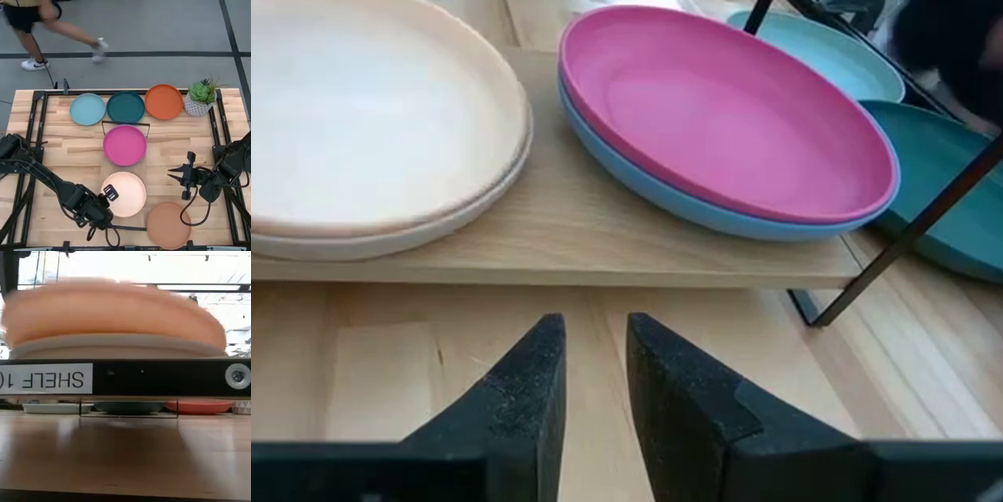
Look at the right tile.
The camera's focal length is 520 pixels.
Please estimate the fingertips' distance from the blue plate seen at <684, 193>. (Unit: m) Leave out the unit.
0.133
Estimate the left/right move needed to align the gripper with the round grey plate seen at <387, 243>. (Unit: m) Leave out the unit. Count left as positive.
+0.076
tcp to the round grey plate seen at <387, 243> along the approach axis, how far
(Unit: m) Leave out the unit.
0.094
